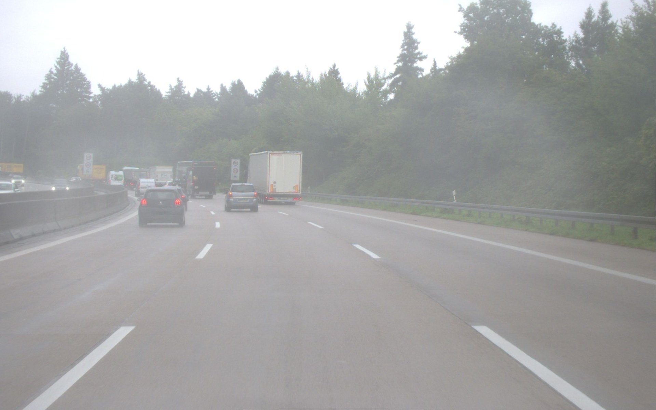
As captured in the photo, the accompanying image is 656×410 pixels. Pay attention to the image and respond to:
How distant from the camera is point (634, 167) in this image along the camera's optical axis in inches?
1770

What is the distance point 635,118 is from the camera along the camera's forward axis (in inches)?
2097

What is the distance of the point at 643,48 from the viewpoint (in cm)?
5139

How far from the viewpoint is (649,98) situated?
51247mm

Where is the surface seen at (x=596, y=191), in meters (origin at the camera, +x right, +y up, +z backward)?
(11.64, 0.41, -50.29)

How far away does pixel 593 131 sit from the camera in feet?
205

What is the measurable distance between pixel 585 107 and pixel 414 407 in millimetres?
57474

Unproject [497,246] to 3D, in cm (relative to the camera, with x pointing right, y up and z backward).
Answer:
(430, -114, -2930)

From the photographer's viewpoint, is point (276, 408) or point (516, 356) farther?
point (516, 356)

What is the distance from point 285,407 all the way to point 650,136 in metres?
44.6

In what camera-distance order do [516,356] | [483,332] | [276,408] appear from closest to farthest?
1. [276,408]
2. [516,356]
3. [483,332]

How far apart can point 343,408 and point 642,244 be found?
903 inches

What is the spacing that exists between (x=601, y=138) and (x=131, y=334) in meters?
51.2

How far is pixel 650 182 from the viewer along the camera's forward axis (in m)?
43.5

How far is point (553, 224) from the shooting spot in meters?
40.4

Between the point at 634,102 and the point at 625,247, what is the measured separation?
2694 centimetres

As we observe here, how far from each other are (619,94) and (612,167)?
5.16m

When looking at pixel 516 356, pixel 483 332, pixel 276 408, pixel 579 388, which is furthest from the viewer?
pixel 483 332

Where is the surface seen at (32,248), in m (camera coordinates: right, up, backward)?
(-6.79, -1.10, -27.10)

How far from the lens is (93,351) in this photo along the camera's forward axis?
1065cm

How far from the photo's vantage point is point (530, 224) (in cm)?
4351
